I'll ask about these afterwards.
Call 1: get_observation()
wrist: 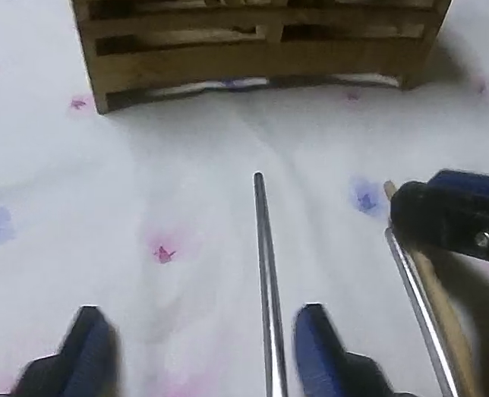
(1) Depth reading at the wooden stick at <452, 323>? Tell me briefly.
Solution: About 14.6 centimetres from the camera.
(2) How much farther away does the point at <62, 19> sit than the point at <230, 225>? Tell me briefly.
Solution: Something like 5.7 centimetres.
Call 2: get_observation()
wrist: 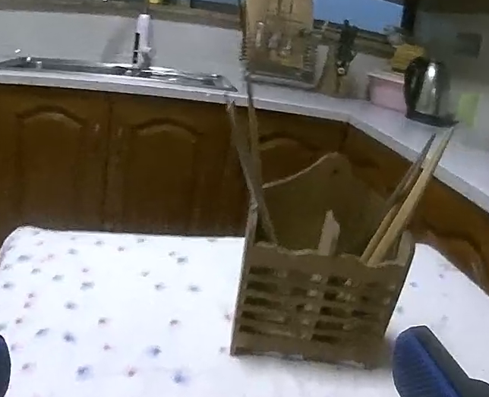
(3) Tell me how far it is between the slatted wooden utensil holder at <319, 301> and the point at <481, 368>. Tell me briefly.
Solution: Best guess: 24.4 centimetres.
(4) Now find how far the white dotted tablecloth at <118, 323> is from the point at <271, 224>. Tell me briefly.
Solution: Roughly 18.7 centimetres.
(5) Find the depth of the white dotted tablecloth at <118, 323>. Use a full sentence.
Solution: The camera is 46.9 centimetres from the white dotted tablecloth at <118, 323>.
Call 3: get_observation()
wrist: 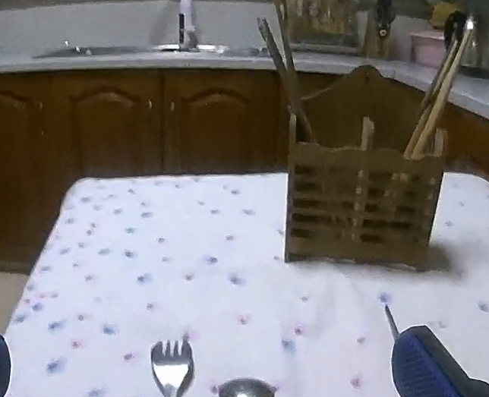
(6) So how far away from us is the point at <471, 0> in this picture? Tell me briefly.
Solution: 171.2 centimetres or so.
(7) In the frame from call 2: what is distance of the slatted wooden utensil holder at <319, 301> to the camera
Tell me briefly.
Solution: Roughly 43.9 centimetres.
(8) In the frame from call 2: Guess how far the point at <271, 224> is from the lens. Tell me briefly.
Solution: About 49.1 centimetres.
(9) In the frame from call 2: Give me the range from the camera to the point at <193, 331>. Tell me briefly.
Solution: 48.6 centimetres, roughly.
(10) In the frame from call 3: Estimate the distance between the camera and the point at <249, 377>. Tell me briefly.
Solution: 32.3 centimetres from the camera.
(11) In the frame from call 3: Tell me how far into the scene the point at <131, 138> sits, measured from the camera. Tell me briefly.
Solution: Depth: 146.3 centimetres.
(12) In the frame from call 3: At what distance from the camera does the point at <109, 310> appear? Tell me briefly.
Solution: About 39.0 centimetres from the camera.
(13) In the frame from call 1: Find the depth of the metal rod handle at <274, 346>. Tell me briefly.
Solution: It's about 14.1 centimetres away.
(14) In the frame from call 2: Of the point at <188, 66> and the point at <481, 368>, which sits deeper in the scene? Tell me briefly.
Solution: I think the point at <188, 66>.
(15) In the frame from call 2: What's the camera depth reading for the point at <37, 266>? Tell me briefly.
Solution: Depth: 53.9 centimetres.
